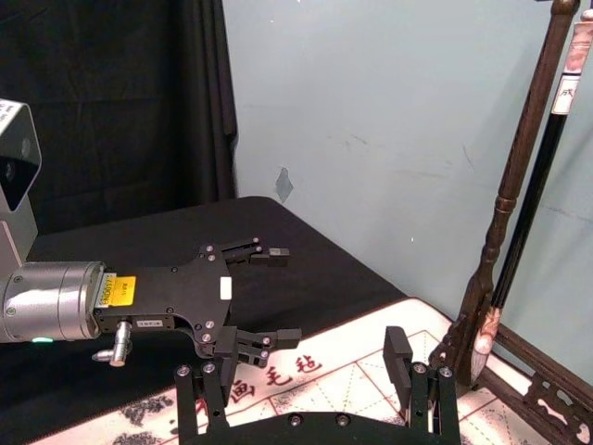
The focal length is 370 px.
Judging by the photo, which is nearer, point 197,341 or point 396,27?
point 197,341

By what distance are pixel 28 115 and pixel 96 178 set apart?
2.266ft

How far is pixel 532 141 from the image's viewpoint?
22.6 cm

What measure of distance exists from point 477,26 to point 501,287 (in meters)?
0.248

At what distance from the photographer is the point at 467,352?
29.2 cm

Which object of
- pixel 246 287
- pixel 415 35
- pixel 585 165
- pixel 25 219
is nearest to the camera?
pixel 25 219

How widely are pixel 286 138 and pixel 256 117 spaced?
0.417 feet

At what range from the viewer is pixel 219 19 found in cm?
76.8

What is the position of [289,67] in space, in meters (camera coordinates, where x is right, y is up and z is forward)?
(-0.008, 0.262, 0.613)

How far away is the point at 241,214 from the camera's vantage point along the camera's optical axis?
69.7 centimetres

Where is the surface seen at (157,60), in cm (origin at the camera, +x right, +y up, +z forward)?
(-29.5, 34.9, 77.9)

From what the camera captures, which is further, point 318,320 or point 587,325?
point 318,320

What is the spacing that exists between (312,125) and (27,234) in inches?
17.91

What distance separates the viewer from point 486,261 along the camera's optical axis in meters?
0.268

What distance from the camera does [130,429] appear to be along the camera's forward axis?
308 millimetres

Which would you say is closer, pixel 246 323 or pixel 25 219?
pixel 25 219

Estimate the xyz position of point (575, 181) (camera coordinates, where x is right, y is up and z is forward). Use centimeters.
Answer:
(23.1, 3.4, 29.7)

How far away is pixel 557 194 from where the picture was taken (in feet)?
1.019

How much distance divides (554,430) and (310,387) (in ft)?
0.628

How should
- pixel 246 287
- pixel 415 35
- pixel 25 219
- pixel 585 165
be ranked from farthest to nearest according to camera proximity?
pixel 246 287, pixel 415 35, pixel 585 165, pixel 25 219

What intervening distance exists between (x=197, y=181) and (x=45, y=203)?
1.046 ft

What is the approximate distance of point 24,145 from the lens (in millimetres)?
176

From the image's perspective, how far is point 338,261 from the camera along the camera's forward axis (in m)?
0.549
